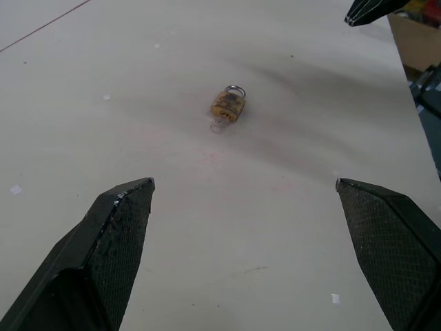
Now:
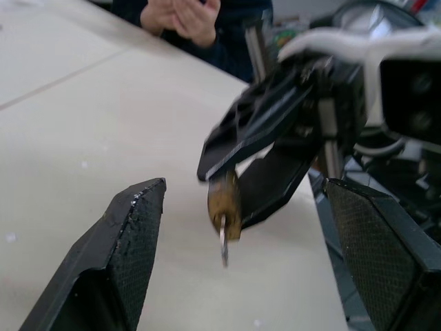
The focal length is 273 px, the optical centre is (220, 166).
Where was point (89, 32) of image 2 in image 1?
out of view
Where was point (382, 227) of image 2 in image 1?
on the gripper
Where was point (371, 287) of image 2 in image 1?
on the gripper
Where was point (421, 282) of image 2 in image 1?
on the gripper
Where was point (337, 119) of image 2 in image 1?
out of view
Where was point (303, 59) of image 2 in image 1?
out of view
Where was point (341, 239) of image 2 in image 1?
on the gripper
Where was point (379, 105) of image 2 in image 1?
out of view
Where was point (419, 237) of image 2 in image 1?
on the gripper
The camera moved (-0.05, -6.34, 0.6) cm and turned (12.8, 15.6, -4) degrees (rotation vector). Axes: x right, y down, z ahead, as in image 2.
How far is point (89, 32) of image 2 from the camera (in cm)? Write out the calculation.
In image 1: out of view, so can't triangulate
Estimated depth ≈ 47.5 cm
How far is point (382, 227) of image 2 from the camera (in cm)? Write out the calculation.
In image 1: it moves with the camera, so can't triangulate
Estimated depth ≈ 6.9 cm
